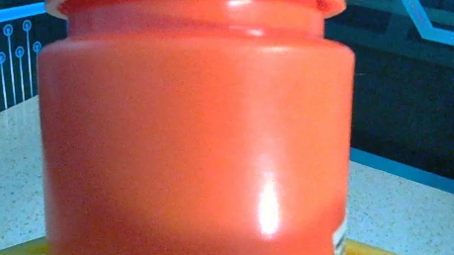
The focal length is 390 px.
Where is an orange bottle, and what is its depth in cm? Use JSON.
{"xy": [196, 87], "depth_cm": 4.4}
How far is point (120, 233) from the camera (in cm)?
4.7
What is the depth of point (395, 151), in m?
0.639
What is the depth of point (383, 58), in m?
0.595
